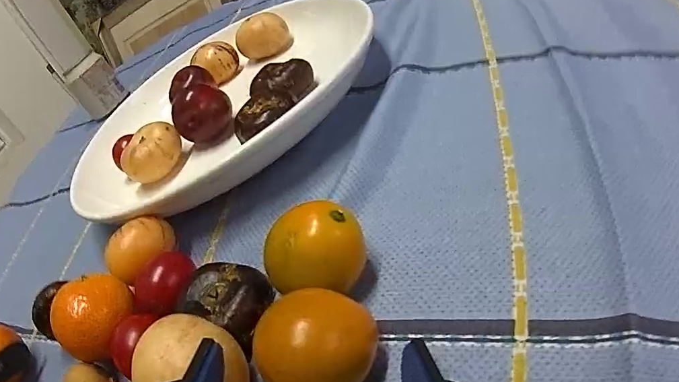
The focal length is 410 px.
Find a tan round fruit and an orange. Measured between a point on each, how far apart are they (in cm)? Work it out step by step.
Tan round fruit: at (165, 351), depth ~ 12.8 cm
Orange: at (314, 342), depth ~ 11.6 cm
Gap in the image plane ~ 5.0 cm
Depth gap = 12.8 - 11.6 = 1.2 cm
Distance = sqrt(gap in the image plane**2 + depth gap**2) = sqrt(5.0**2 + 1.2**2) = 5.1 cm
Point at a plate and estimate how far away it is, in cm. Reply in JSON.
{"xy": [329, 25], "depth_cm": 29.6}
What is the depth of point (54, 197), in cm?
41.1
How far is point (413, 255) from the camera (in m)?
0.158
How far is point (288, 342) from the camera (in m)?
0.119
